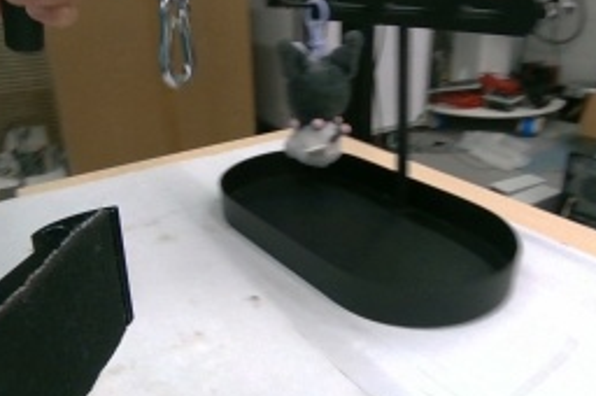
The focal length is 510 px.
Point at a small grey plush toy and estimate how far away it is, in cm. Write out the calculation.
Position in the image: (320, 73)
Endpoints: (320, 54), (328, 161)
Span in the image = sqrt((328 - 320)^2 + (161 - 54)^2) = 107 px
Real span ≈ 10.3 cm
Depth = focal length * real span / span in the image = 510 * 10.3 / 107 = 49.1 cm
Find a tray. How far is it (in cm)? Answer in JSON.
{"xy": [406, 252], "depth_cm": 41.2}
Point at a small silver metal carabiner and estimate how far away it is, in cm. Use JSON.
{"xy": [175, 1], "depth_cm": 27.4}
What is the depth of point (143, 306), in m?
0.355
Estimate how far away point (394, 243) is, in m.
0.426
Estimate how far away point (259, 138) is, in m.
0.767
